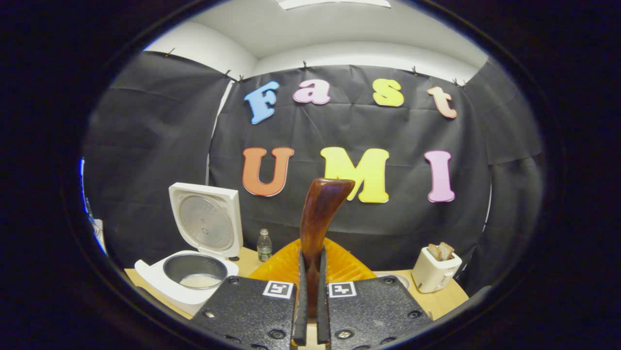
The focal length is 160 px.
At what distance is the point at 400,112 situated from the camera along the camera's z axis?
712mm

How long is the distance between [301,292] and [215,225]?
0.381 metres

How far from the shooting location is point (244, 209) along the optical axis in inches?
31.15

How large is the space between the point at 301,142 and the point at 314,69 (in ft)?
2.311

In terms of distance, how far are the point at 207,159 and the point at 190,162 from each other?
0.602 feet

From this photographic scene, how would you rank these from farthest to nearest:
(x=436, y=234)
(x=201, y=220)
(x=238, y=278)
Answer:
1. (x=436, y=234)
2. (x=201, y=220)
3. (x=238, y=278)

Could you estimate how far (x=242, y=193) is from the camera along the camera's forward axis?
2.662 feet

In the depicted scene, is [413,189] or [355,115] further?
[355,115]

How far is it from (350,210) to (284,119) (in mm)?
679

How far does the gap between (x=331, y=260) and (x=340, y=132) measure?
79.0cm

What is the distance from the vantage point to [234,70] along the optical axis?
959 millimetres

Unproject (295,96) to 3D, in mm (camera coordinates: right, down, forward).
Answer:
(-105, -595, 861)

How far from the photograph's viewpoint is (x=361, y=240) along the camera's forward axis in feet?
2.221

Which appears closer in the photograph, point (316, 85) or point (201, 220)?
point (201, 220)

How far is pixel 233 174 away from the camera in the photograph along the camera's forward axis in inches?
33.12

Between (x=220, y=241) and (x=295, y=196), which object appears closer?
(x=220, y=241)

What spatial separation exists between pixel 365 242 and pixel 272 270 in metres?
0.713

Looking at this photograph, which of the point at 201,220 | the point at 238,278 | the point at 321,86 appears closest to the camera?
the point at 238,278

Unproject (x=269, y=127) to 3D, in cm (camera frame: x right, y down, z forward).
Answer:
(-25.2, -34.9, 85.9)

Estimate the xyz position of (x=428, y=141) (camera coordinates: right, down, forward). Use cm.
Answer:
(63.3, -22.8, 64.5)

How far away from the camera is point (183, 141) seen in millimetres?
705

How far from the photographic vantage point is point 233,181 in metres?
0.833

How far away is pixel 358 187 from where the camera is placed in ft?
2.392
